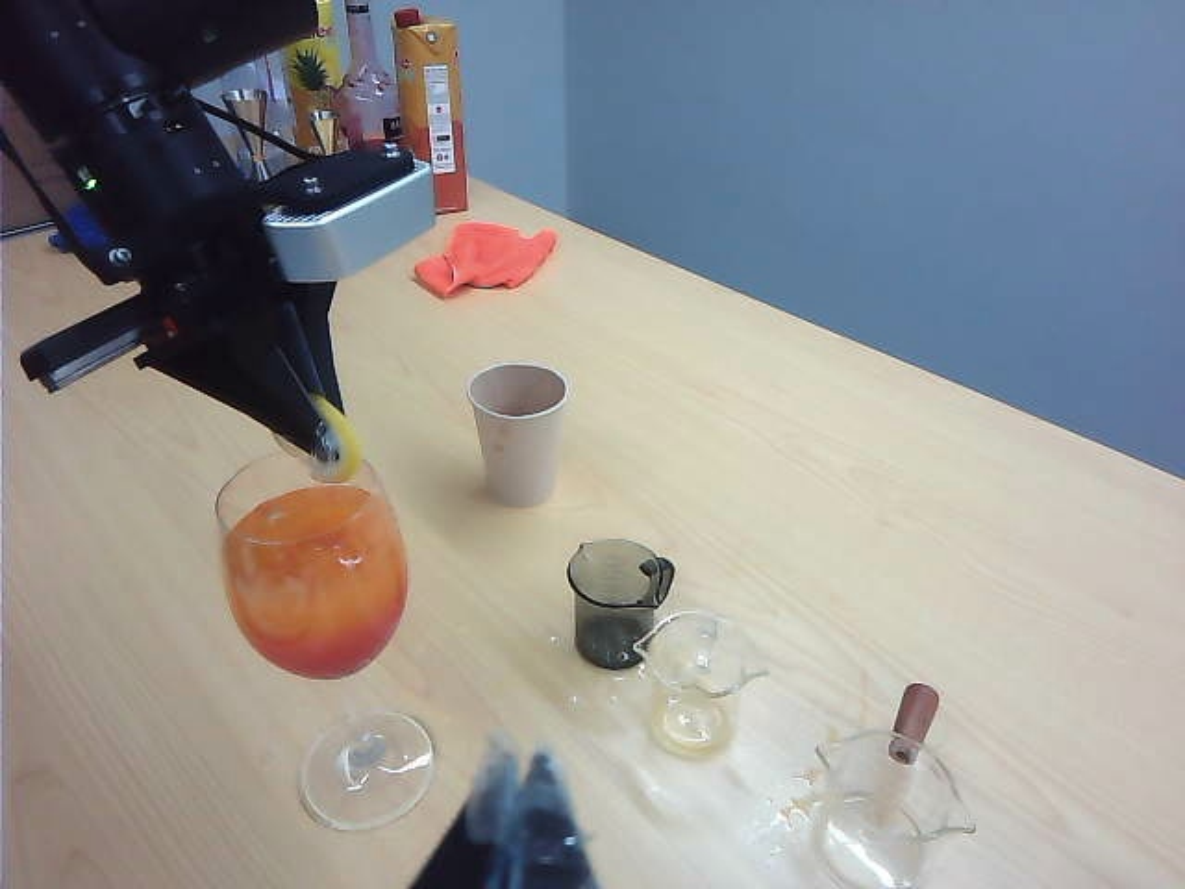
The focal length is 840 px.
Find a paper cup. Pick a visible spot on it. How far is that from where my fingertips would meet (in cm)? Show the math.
Where the fingertips would meet: at (524, 769), depth ≈ 9.6 cm
Paper cup: at (515, 399), depth ≈ 66.4 cm
Ahead = object depth − fingertip depth = 66.4 − 9.6 = 56.8 cm
Right of the fingertips ≈ -6.0 cm
Down from the fingertips ≈ -7.1 cm
Distance = √(ahead² + right² + down²) = √(56.8² + (-6.0)² + (-7.1)²) = 57.6 cm
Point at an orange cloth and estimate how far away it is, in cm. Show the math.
Pixel: (487, 254)
Opposite edges: (414, 265), (554, 245)
Apparent size = √((554 − 414)² + (265 − 245)²) = 141 px
True size ≈ 17.1 cm
Distance = focal length × true size ÷ apparent size = 840 × 17.1 ÷ 141 = 101.9 cm
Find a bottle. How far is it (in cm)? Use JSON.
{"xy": [367, 100], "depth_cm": 114.7}
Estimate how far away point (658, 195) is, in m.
2.160
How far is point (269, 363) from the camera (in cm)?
33.9
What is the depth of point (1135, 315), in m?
1.483
